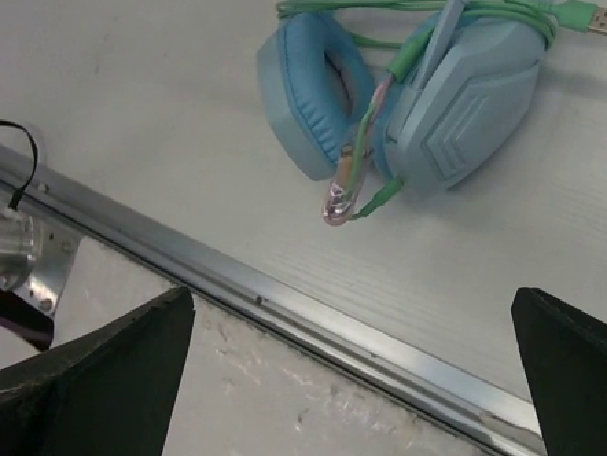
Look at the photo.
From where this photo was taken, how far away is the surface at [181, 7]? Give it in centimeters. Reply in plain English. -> The surface at [181, 7] has a depth from the camera of 52 centimeters.
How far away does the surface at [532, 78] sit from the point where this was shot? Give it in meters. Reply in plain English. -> From the viewpoint of this photo, the surface at [532, 78] is 0.30 meters away.
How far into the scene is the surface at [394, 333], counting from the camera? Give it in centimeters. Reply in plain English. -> Along the camera's viewing axis, the surface at [394, 333] is 37 centimeters out.
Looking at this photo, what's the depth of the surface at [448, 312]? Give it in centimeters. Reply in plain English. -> Along the camera's viewing axis, the surface at [448, 312] is 35 centimeters out.
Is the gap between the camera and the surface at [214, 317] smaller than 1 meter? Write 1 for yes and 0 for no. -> 1
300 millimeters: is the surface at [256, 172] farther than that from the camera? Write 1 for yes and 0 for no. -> 1
